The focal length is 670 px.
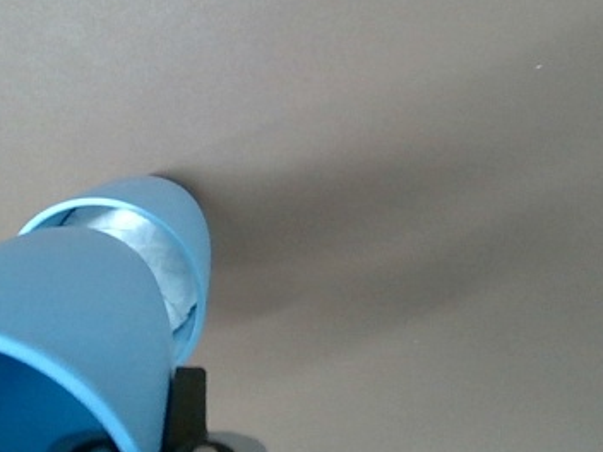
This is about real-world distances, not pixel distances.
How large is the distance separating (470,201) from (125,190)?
0.563 feet

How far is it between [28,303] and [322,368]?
259 mm

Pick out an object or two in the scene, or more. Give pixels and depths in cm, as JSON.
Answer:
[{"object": "standing cup", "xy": [163, 225], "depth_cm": 25.9}]

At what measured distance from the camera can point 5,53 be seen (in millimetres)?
318

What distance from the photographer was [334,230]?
0.35 metres

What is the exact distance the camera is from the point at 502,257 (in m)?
0.35

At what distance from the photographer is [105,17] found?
31.5 cm

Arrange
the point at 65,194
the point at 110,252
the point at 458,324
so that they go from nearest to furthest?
the point at 110,252
the point at 65,194
the point at 458,324

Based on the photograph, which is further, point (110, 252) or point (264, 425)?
point (264, 425)

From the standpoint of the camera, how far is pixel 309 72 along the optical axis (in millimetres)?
326

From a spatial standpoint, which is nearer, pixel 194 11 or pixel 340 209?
pixel 194 11

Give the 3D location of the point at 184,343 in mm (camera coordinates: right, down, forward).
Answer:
(-49, 49, 278)

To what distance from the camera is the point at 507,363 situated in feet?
1.21

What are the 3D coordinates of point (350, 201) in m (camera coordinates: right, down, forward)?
(0.024, -0.013, 0.343)

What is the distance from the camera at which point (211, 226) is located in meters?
0.34

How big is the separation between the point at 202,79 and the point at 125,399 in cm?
23.2

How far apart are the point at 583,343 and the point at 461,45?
0.545ft

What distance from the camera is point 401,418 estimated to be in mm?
375
